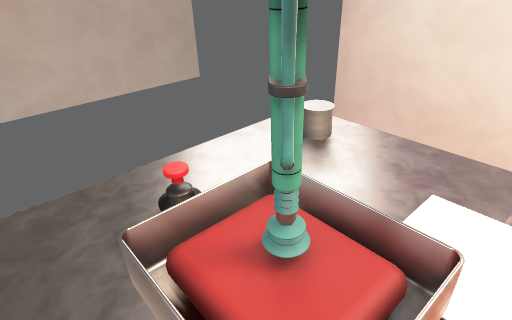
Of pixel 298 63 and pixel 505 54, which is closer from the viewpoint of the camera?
pixel 298 63

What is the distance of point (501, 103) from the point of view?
6.895 feet

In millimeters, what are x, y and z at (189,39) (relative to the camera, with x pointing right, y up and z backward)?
(-926, 1678, -4603)

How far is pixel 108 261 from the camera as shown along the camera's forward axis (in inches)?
22.46

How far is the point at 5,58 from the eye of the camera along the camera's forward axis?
10.937 ft

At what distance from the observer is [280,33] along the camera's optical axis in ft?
0.499

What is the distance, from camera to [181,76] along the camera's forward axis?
4.718 metres

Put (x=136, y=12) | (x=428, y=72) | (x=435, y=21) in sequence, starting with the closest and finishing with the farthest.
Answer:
(x=435, y=21) → (x=428, y=72) → (x=136, y=12)

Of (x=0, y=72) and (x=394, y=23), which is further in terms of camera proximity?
(x=0, y=72)

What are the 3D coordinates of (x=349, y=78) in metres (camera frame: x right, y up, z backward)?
(0.812, 0.707, -2.870)

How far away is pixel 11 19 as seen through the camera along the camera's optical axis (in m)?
3.261

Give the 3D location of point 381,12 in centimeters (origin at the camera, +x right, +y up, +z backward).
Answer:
(93.7, 110.2, -246.9)

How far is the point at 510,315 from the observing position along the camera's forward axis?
0.452 meters

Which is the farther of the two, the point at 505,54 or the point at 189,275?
the point at 505,54

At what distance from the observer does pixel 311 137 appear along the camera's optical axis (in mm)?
966

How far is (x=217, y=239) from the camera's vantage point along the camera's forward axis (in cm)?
24.9

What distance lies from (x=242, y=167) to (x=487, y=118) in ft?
6.855

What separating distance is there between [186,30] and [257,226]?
4.739 meters

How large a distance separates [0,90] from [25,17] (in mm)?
785

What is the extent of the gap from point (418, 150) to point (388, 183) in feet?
0.676

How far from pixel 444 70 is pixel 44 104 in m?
3.935

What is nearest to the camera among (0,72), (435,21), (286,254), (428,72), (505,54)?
(286,254)

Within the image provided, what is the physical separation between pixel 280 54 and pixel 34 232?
68.5 cm
